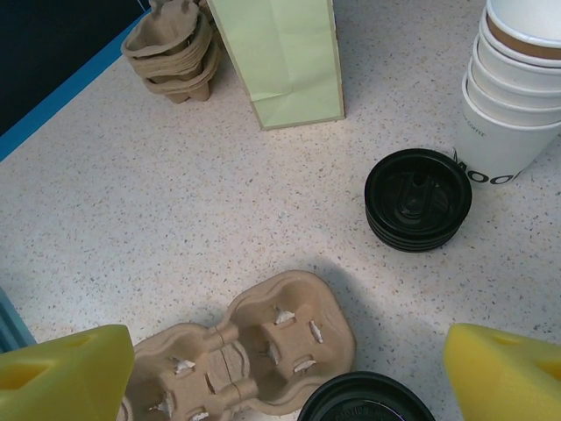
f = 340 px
- 7 inches of clearance, enough for the black lid near [417, 190]? Yes or no?
- Yes
- depth of the cup near [495, 149]
Tell me briefly.
- From where the picture was taken, the cup near [495, 149] is about 11.1 inches away.
- How far is the black lid near [417, 190] from me, looking through this camera? Tell me briefly.
- The distance from the camera to the black lid near [417, 190] is 12.5 inches.
- How far off is the pale green paper bag near [281, 41] from whoever took this picture? Tell me briefly.
- Measured from the camera, the pale green paper bag near [281, 41] is 13.2 inches away.
